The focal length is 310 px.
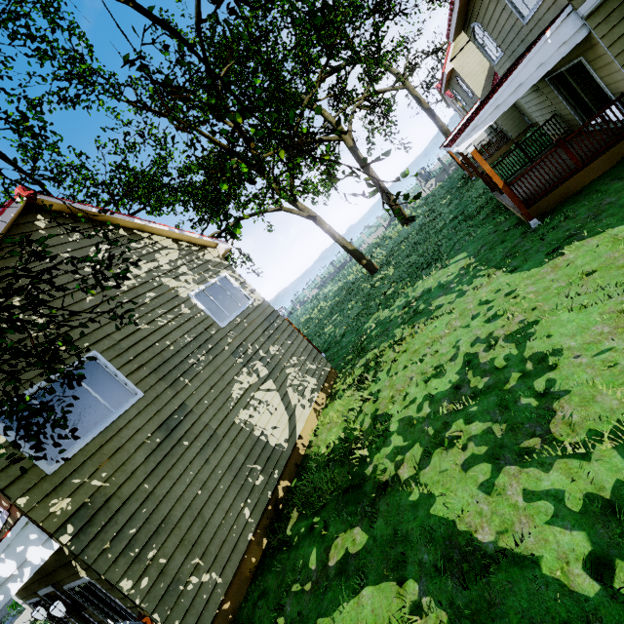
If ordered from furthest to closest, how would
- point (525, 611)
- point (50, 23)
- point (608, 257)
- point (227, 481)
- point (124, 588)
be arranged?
point (50, 23) → point (227, 481) → point (608, 257) → point (124, 588) → point (525, 611)

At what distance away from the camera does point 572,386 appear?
13.3 ft

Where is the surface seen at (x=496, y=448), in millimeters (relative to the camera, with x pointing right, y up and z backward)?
(2496, -1851, -4215)

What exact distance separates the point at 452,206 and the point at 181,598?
21525 millimetres

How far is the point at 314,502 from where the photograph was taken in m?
6.43

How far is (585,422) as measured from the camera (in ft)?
11.8

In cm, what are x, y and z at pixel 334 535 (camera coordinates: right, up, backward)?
(38, -369, -514)

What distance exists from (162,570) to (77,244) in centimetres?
737

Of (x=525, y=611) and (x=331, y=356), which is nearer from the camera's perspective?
(x=525, y=611)

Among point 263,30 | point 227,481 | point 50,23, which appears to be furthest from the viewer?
point 263,30

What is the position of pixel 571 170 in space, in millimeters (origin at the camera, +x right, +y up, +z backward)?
(6799, 3712, -8164)

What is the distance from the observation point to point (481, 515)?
12.1ft

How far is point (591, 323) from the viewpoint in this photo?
4617 mm

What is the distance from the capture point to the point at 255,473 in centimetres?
741

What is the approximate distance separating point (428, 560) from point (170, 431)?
5.35 metres

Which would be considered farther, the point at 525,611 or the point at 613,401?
the point at 613,401

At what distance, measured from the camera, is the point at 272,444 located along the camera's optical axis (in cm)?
816

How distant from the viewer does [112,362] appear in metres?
6.75

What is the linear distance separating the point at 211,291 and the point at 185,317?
155cm

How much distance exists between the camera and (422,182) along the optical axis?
4131 cm

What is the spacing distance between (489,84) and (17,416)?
83.5ft

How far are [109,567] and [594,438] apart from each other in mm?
7023
